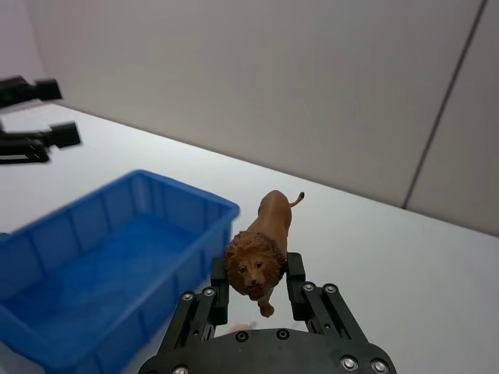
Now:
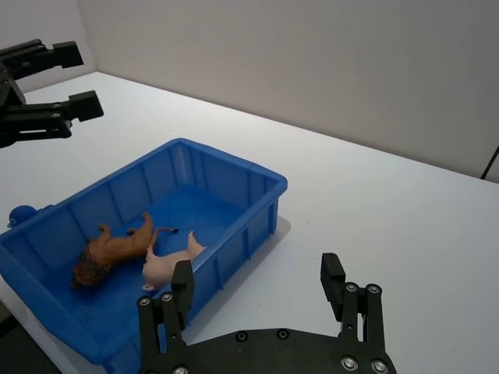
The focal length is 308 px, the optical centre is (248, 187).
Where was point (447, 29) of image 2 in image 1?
[365, 85]
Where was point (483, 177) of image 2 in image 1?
[404, 206]
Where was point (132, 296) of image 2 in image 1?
[91, 319]
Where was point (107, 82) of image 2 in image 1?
[62, 115]
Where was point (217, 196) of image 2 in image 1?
[175, 224]
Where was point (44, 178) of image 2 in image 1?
out of view
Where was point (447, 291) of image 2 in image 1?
[375, 298]
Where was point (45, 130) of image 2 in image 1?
[25, 156]
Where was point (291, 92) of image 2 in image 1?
[243, 131]
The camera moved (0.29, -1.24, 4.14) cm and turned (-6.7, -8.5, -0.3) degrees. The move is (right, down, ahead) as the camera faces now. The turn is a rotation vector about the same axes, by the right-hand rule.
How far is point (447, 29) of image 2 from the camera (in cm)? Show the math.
Same point in image 1: (365, 85)
Lens distortion: small
With the camera's turn undone = (365, 85) rotated by (6.7, 8.5, 0.3) degrees = (429, 35)
Disparity in x = 429 - 447 = -18 px
Pixels from centre = 429 - 248 = 181 px
Depth = (focal length · move right - pixels from centre · move ahead) / disparity = (308 · 0.29 - 181 · 4.14) / (-18) = (89.32 - 749.34) / (-18) = -660.02 / (-18) = 36.7 cm
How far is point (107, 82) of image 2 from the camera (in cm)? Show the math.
Same point in image 1: (62, 115)
Lens distortion: small
With the camera's turn undone = (62, 115) rotated by (6.7, 8.5, 0.3) degrees = (115, 82)
Disparity in x = 115 - 107 = 8 px, too small to triangulate
Depth ≈ 79.4 cm
